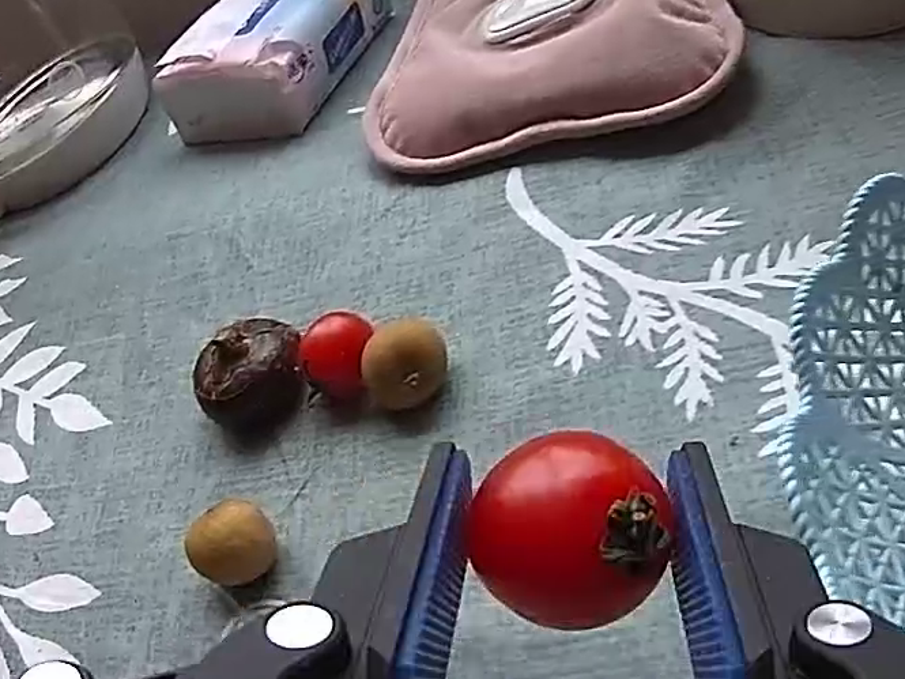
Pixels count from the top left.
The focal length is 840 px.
<question>I need the width of the tomato at <573, 525>.
A. 0.059 m B. 0.125 m C. 0.028 m</question>
<answer>C</answer>
<question>distance camera the tomato at <573, 525>
A. 0.106 m B. 0.179 m C. 0.302 m</question>
<answer>A</answer>
